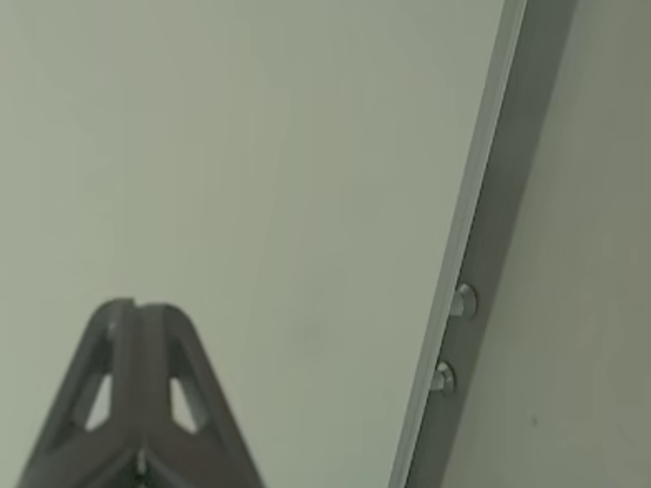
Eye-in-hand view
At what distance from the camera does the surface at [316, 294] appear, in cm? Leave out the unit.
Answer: 82.5
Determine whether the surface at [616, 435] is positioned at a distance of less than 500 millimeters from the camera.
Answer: Nope.
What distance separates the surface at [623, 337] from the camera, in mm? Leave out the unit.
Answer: 754
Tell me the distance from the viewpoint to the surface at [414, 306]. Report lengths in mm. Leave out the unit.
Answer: 866
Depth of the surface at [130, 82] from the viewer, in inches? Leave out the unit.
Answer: 26.7
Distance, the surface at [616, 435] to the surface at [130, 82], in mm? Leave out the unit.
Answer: 511
